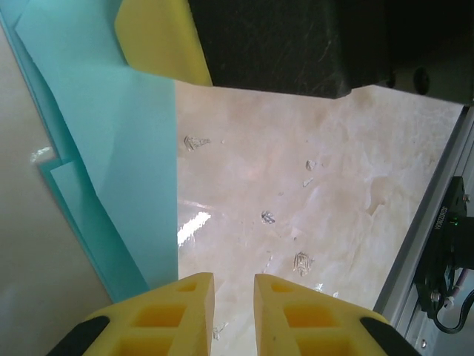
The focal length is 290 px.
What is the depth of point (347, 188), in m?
0.203
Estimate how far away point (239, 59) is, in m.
0.063
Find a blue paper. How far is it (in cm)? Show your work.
Location: (117, 109)
Edges: (79, 151), (173, 105)
Apparent size = sqrt((173 - 79)^2 + (151 - 105)^2) = 105 px
Physical size ≈ 3.8 cm
Distance from the camera = focal length * physical size / apparent size = 290 * 3.8 / 105 = 10.5 cm
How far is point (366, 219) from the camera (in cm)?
22.5
